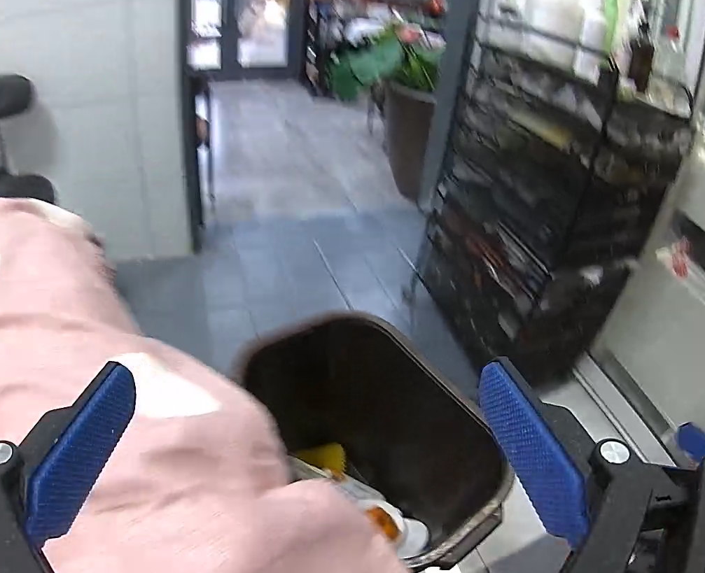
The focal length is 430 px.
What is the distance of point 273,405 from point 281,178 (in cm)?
191.4

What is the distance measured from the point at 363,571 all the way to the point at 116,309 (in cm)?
24.7

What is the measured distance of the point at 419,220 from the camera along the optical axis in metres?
1.79

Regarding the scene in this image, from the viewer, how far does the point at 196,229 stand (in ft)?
4.51

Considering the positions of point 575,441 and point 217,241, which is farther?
point 217,241

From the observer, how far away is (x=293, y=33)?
3.73 metres

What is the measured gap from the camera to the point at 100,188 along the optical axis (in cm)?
114.5

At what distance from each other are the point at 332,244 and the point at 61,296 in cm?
134.3

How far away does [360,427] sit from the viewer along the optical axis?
62.5cm

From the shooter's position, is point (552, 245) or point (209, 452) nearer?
point (209, 452)

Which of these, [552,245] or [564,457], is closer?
[564,457]

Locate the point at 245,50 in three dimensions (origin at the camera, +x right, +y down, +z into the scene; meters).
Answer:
(-1.035, -2.337, 3.719)

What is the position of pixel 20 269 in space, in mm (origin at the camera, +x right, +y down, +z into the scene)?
(-239, -6, 244)

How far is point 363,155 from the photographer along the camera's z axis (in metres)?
2.66

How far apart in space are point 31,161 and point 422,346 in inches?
51.06

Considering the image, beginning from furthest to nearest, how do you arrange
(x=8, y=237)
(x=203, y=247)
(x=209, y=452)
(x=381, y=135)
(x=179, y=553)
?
(x=381, y=135) > (x=203, y=247) > (x=8, y=237) > (x=209, y=452) > (x=179, y=553)

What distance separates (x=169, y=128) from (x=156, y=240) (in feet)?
1.31

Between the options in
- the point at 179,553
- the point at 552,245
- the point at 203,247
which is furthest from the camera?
the point at 203,247

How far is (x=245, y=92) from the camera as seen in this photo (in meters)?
3.64

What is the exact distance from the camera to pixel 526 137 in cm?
82.2

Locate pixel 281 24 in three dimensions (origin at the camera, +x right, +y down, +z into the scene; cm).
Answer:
(-65.7, -258.1, 365.0)

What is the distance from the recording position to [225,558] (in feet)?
0.47

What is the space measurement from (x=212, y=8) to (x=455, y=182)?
360.2 cm
